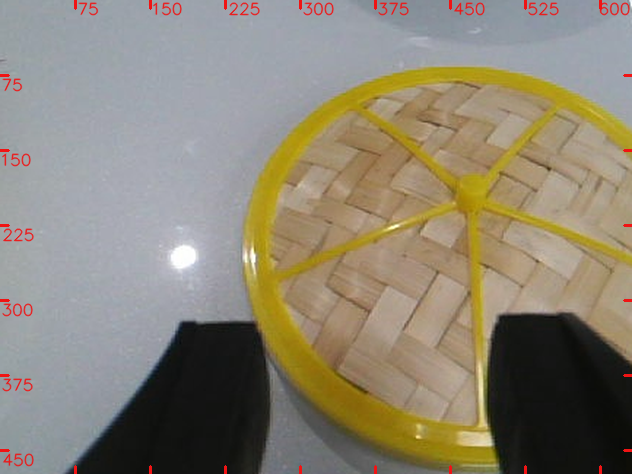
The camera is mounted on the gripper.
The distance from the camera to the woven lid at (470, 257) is 12.4 inches.
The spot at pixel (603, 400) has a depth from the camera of 3.4 inches.
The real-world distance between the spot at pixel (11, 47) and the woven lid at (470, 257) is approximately 12.8 inches.
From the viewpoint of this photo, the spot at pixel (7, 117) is 16.9 inches away.
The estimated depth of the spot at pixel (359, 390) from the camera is 12.0 inches.
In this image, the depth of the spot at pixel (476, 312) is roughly 12.0 inches.
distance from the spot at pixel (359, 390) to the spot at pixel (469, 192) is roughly 3.9 inches
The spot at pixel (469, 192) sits 12.7 inches from the camera.
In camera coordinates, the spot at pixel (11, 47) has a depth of 18.2 inches.
